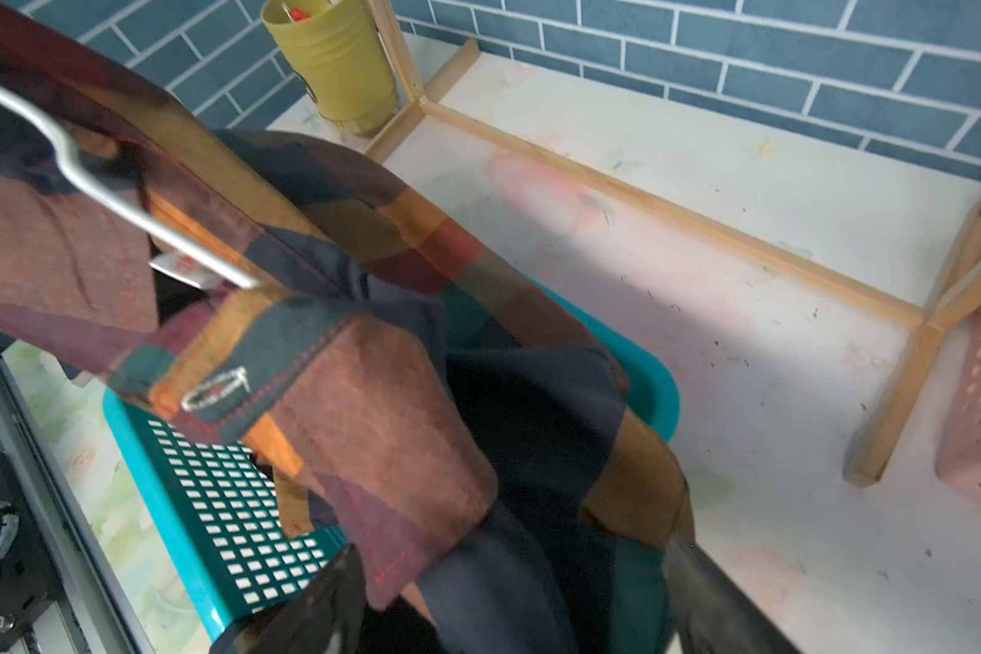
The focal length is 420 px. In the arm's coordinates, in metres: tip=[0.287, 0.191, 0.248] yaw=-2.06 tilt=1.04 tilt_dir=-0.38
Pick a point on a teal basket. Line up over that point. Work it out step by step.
Teal basket: pixel (206, 492)
Where the gripper would land: (564, 593)
Gap right in the image ≈ -0.240 m
Gap up in the image ≈ 0.051 m
Image right, in the arm's axes = (cos(yaw), sin(yaw)) = (cos(-2.06), sin(-2.06)) = (-0.470, -0.883)
Image up, in the arm's axes = (-sin(yaw), cos(yaw)) = (0.883, -0.470)
Move = gap right × image right + gap up × image up = -0.240 × (-0.470, -0.883) + 0.051 × (0.883, -0.470) = (0.158, 0.188) m
Target = tip + move = (0.287, 0.191) + (0.158, 0.188) = (0.445, 0.379) m
Distance to move = √(0.158² + 0.188²) = 0.246 m
Lined up before moving (within 0.02 m)? 0.246 ≥ 0.02, so no
